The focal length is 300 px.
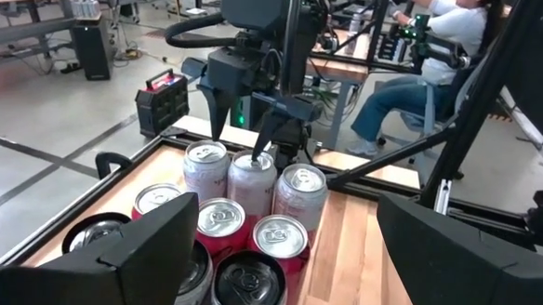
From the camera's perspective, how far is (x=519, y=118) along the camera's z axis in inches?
127.48

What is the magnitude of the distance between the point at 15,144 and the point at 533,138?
4613 mm

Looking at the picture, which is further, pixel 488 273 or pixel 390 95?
pixel 390 95

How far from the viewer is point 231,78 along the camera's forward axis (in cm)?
31.1

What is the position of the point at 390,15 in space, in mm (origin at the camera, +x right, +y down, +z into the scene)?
(716, -823, 1818)

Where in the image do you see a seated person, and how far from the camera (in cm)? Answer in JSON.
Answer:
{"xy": [445, 24], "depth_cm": 154.6}

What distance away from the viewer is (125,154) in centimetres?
225.6

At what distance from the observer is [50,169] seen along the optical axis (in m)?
2.033

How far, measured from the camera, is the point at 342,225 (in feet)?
2.235

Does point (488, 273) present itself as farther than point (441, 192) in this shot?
No

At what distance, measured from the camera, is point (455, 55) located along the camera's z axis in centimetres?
148.6

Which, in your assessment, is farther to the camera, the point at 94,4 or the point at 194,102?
the point at 94,4

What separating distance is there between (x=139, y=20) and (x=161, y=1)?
83.6 centimetres

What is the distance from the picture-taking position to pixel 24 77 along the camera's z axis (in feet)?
10.595

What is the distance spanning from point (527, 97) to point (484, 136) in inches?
30.56

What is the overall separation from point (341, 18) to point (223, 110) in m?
2.260

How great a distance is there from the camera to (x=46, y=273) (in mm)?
41

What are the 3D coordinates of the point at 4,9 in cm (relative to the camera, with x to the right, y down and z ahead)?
(-271.9, -145.2, 297.8)
